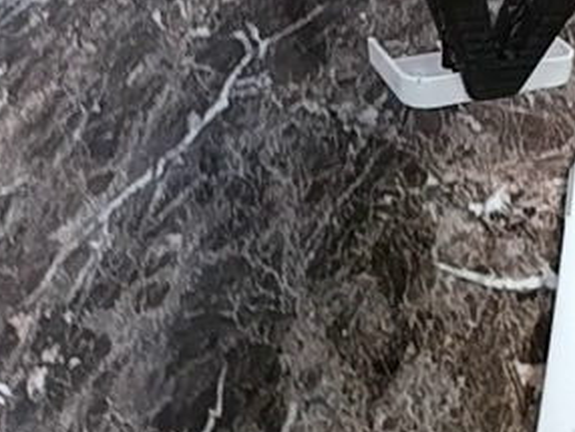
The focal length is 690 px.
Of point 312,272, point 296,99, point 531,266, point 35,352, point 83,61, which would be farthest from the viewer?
point 83,61

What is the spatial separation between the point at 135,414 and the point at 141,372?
0.02 meters

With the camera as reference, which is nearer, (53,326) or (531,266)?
(531,266)

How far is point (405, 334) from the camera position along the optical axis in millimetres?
263

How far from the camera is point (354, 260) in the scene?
0.948 feet

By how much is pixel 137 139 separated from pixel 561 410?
26.1cm

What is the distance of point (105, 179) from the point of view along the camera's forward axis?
0.36 meters

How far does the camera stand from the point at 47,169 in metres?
0.39

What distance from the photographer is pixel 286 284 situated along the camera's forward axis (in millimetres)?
293

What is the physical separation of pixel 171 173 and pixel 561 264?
198 mm

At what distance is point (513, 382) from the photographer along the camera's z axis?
0.24m

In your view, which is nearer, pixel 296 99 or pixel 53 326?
pixel 53 326

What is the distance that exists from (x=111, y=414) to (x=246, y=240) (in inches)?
3.85

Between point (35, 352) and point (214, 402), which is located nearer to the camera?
point (214, 402)

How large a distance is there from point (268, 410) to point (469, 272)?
3.84 inches

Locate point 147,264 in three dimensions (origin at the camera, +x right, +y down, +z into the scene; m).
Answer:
(-0.066, 0.022, 0.323)

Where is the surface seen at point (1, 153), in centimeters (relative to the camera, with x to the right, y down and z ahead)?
(-18.1, -4.2, 41.1)

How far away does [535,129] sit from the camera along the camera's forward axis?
11.74 inches

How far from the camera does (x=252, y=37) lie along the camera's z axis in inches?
15.47

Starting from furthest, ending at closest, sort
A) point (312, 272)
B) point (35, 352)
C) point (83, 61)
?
1. point (83, 61)
2. point (35, 352)
3. point (312, 272)

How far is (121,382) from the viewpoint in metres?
0.29

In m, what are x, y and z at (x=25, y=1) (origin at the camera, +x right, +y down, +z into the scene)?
(-0.214, -0.174, 0.516)

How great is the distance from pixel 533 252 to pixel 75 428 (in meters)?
0.21
